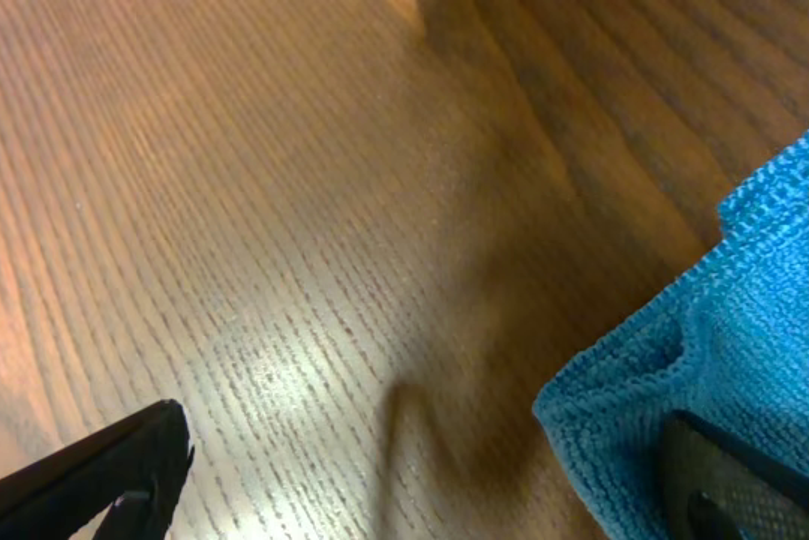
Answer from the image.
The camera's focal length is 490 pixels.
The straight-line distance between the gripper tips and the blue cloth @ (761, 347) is 8.4 centimeters.
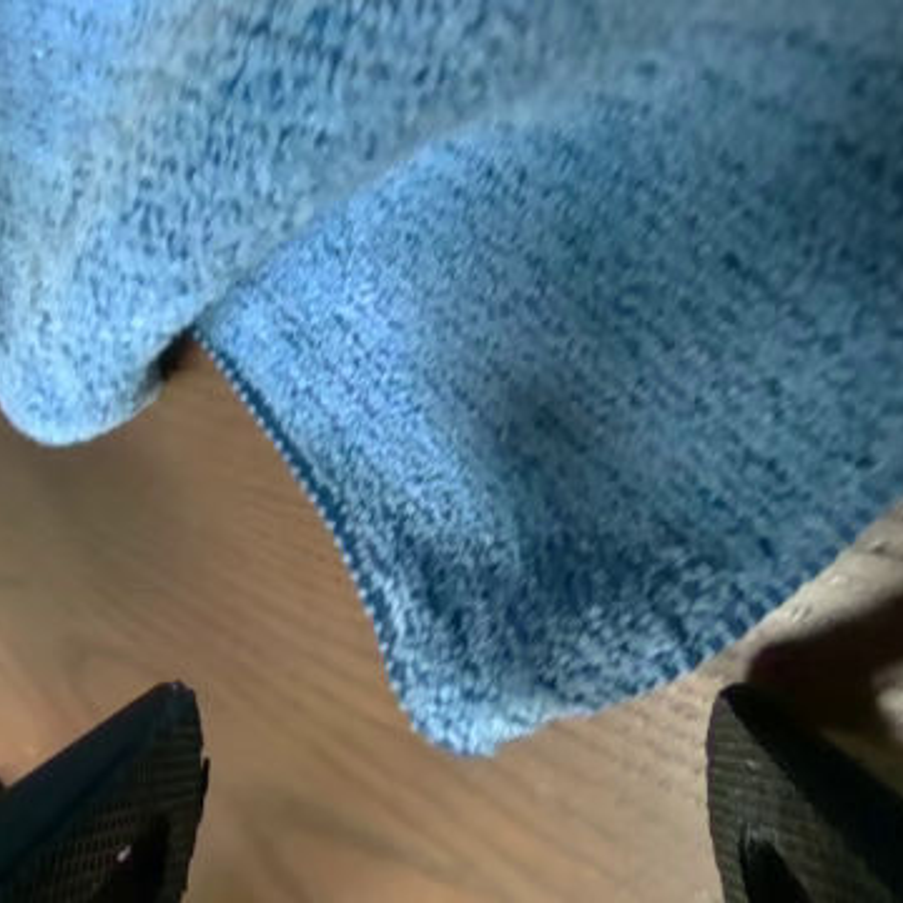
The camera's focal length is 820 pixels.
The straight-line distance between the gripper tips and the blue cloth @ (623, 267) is 5.8 centimeters.
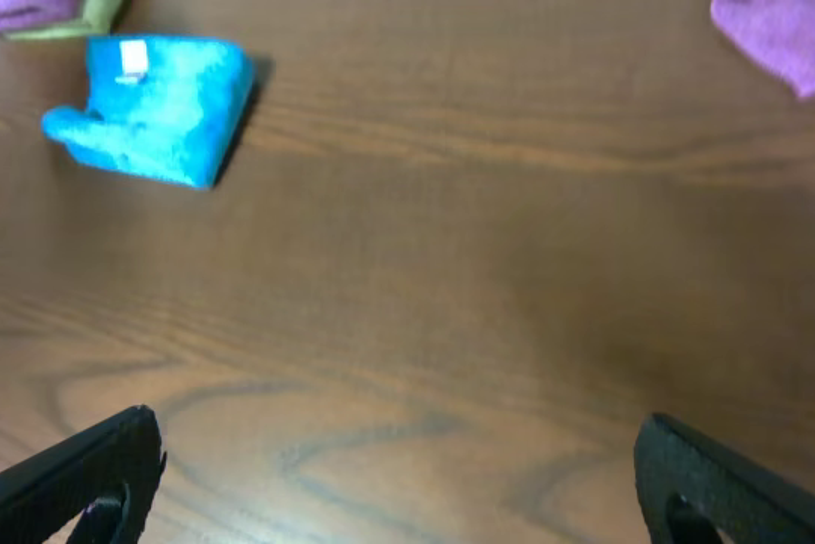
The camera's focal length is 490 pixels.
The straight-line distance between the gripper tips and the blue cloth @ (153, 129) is 37.2 centimeters.
